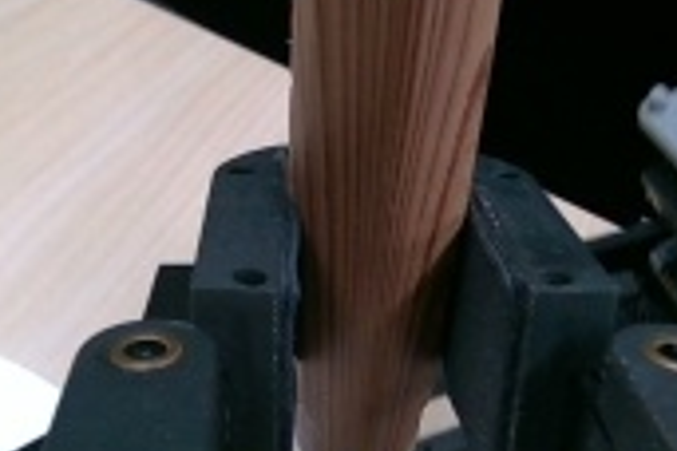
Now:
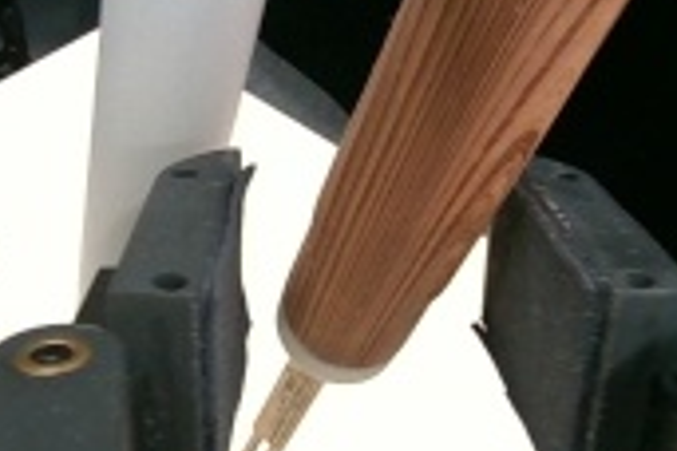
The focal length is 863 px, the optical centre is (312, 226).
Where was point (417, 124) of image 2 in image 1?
moved
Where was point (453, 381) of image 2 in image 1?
hidden
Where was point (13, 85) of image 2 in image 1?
out of view
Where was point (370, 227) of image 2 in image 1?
moved
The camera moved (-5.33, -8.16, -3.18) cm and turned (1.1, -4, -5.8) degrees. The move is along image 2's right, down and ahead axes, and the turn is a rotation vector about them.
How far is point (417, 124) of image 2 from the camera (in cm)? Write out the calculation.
Same point in image 1: it moved, so can't triangulate
Estimated depth ≈ 9.4 cm
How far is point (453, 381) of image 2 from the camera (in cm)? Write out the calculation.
Same point in image 1: hidden, so can't triangulate
Estimated depth ≈ 49.4 cm
